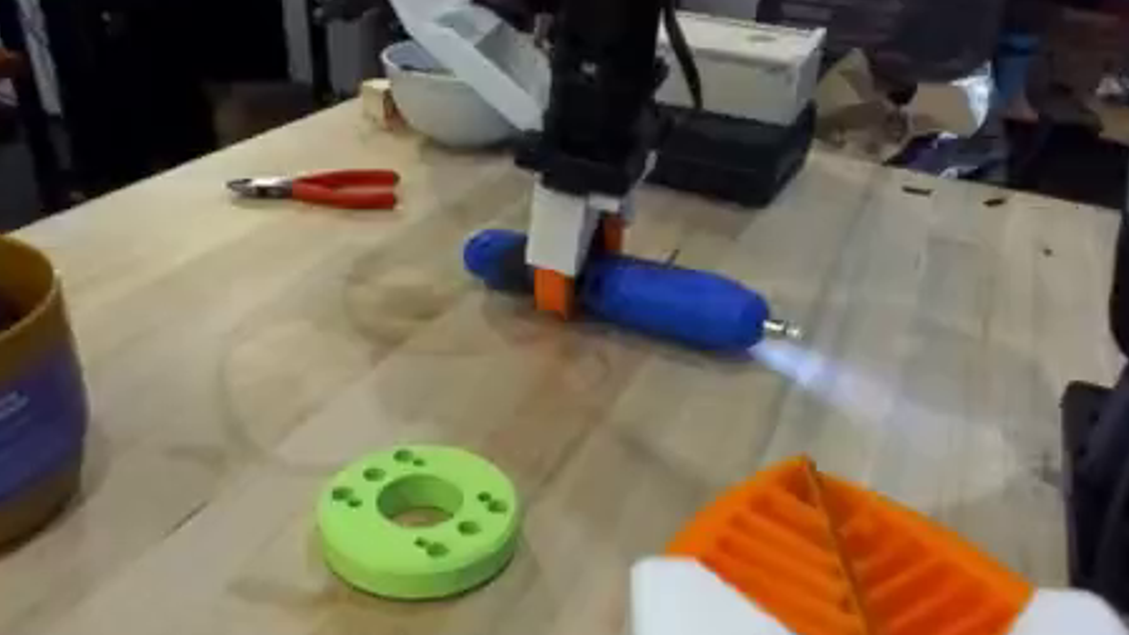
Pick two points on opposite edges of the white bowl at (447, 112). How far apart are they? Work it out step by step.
True size ≈ 11.7 cm
Opposite edges: (381, 58), (486, 144)
Size in pixels = √((486 - 381)² + (144 - 58)²) = 136 px
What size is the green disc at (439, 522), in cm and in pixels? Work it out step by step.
True size ≈ 8.6 cm
Opposite edges: (318, 522), (520, 522)
Size in pixels = 520 - 318 = 202 px
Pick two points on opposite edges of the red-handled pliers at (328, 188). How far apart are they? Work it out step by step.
True size ≈ 12.6 cm
Opposite edges: (230, 188), (391, 188)
Size in pixels = 391 - 230 = 161 px
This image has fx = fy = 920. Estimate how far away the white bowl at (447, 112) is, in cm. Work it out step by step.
Depth = focal length × true size / size in pixels = 920 × 11.7 / 136 = 79.1 cm
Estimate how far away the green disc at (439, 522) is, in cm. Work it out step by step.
Depth = focal length × true size / size in pixels = 920 × 8.6 / 202 = 39.2 cm
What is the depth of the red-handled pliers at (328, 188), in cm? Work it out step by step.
Depth = focal length × true size / size in pixels = 920 × 12.6 / 161 = 72.0 cm
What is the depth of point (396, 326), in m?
0.577
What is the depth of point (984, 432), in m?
0.532
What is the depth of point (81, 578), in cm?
38.2
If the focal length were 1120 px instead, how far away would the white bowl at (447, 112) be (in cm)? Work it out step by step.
Depth = focal length × true size / size in pixels = 1120 × 11.7 / 136 = 96.4 cm
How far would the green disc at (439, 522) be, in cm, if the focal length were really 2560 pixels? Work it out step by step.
Depth = focal length × true size / size in pixels = 2560 × 8.6 / 202 = 109.0 cm
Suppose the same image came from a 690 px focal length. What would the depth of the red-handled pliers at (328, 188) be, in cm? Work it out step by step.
Depth = focal length × true size / size in pixels = 690 × 12.6 / 161 = 54.0 cm
